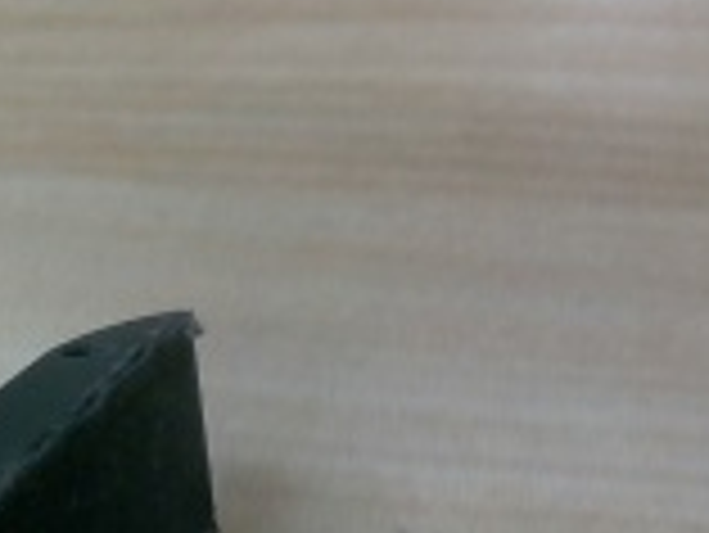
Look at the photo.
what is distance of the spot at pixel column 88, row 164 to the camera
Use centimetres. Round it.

Roughly 13 centimetres.

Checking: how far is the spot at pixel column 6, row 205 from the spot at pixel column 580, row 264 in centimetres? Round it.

Roughly 7 centimetres.

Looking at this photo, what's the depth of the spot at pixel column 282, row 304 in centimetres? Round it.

Roughly 12 centimetres.

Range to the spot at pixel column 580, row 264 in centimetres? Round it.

Roughly 12 centimetres.

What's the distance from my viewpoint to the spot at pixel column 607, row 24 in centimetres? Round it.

Roughly 14 centimetres.

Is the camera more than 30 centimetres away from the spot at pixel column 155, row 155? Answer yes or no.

No.

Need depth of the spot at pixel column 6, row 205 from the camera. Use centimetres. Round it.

Roughly 13 centimetres.

